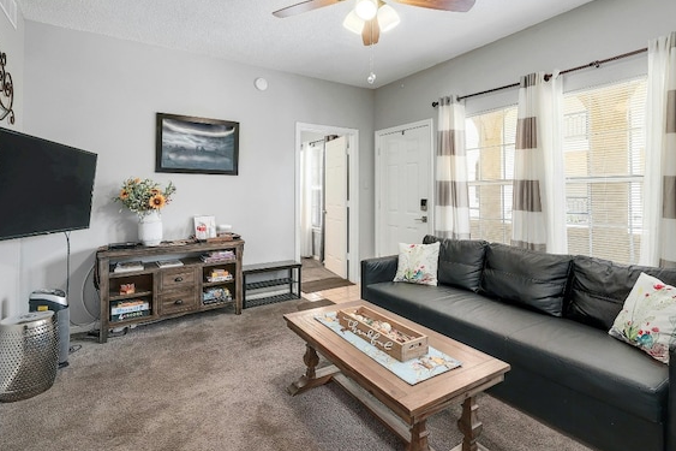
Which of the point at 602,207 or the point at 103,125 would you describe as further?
the point at 103,125

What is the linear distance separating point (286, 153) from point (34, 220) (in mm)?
2548

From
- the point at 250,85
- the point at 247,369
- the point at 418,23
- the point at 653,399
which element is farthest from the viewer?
the point at 250,85

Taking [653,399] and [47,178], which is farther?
[47,178]

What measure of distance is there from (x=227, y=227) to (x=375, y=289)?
5.68ft

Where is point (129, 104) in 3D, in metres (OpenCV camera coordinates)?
(-2.01, -1.16, 3.39)

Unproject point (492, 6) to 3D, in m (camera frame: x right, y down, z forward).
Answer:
(1.21, -1.71, 2.76)

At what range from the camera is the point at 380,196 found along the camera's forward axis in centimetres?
492

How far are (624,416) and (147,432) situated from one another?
7.62 ft

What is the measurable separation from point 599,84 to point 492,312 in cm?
194

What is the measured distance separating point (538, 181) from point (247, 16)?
2.77 metres

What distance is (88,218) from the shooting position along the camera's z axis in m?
2.90

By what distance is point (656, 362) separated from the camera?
1641mm

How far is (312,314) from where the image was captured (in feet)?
7.45

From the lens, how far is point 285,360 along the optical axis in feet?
8.65

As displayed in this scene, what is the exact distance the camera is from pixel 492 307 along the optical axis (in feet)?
8.22

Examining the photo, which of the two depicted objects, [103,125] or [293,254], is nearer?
[103,125]

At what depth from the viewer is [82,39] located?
125 inches

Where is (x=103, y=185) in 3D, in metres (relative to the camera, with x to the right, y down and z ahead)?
(-2.20, -0.37, 3.30)

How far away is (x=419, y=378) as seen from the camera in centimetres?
149

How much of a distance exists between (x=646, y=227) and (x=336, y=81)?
360cm

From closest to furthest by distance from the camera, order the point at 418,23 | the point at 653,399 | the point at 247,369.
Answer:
the point at 653,399 → the point at 247,369 → the point at 418,23

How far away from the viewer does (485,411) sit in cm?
200
